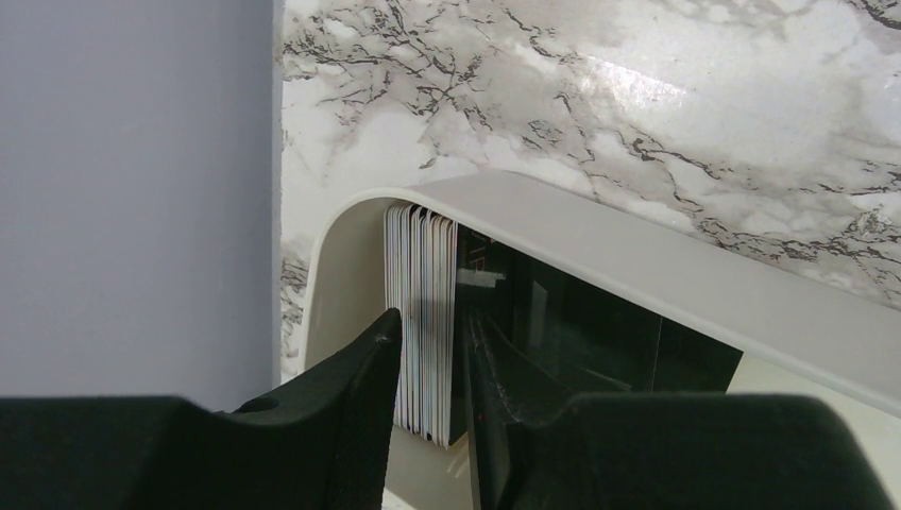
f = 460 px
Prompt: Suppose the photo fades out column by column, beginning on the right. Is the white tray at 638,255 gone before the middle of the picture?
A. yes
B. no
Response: A. yes

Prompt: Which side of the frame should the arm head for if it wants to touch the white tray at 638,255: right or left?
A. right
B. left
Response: A. right

